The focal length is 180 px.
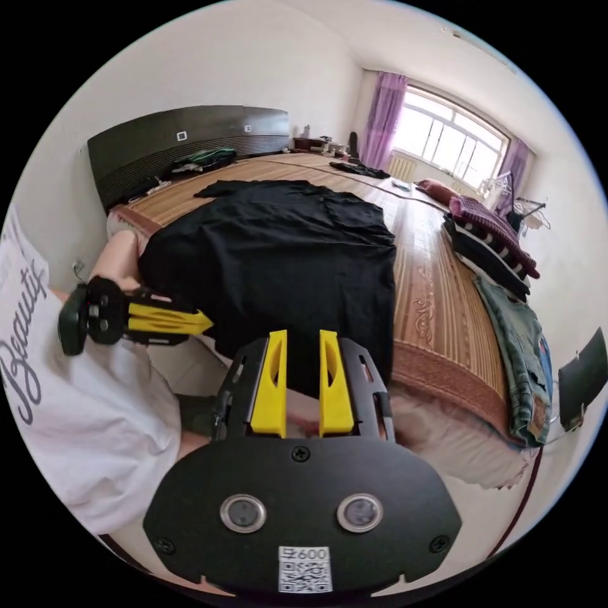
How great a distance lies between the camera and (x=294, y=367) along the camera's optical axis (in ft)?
0.881

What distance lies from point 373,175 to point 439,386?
5.746ft

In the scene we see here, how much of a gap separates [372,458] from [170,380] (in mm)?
1135

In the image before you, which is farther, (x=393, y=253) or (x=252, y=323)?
(x=393, y=253)

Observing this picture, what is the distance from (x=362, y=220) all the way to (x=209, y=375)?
1045 mm

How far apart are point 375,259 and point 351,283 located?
0.133 m

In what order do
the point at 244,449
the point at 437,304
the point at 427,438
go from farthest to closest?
1. the point at 437,304
2. the point at 427,438
3. the point at 244,449

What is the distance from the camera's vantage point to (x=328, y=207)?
0.600 m

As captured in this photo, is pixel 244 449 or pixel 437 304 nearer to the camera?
pixel 244 449

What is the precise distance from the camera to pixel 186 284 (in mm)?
352

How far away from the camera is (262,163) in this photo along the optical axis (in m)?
1.111

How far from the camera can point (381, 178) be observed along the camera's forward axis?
120.7 cm

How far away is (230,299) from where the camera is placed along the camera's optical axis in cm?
32.1

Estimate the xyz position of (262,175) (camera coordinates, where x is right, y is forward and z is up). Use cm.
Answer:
(-21.7, 84.9, 79.6)

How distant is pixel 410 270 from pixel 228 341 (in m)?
0.442

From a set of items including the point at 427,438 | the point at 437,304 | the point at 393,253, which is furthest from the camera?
the point at 393,253

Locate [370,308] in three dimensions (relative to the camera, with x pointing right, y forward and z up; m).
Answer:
(0.131, 0.314, 0.006)

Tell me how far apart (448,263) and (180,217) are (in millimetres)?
888

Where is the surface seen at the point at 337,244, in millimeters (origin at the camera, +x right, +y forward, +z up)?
(98, 433, 173)

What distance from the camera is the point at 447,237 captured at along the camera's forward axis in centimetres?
56.2

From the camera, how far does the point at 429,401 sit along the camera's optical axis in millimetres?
213

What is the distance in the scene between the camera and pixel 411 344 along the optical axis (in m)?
0.254
